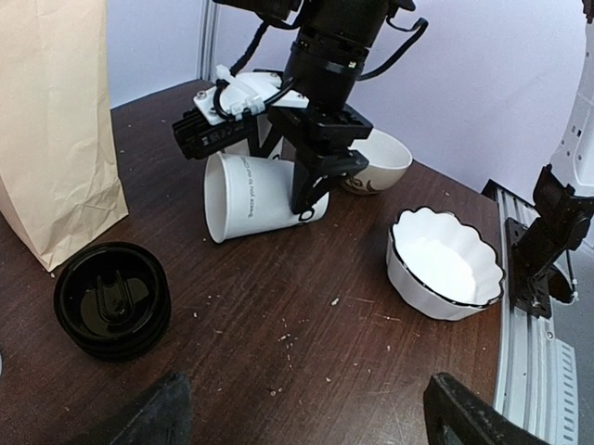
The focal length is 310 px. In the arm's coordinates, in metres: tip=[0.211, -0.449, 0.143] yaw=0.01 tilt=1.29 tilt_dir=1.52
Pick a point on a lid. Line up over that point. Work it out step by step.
Lid: at (113, 301)
Where the gripper would land: below the picture
Error right in the picture ≈ -0.130 m
Error up in the picture ≈ 0.081 m
Picture right, in the arm's axes = (cos(yaw), sin(yaw)) = (cos(0.01), sin(0.01)) = (1.000, 0.010)
Picture up, in the arm's axes = (-sin(yaw), cos(yaw)) = (-0.010, 1.000)
Move = error right · picture right + error up · picture up = -0.130 · (1.000, 0.010) + 0.081 · (-0.010, 1.000) = (-0.131, 0.080) m
Target = tip + move = (0.211, -0.449) + (-0.131, 0.080) = (0.080, -0.369) m
Distance to move = √((-0.131)² + 0.080²) = 0.153 m
Lined up before moving (within 0.02 m)? 0.153 ≥ 0.02, so no
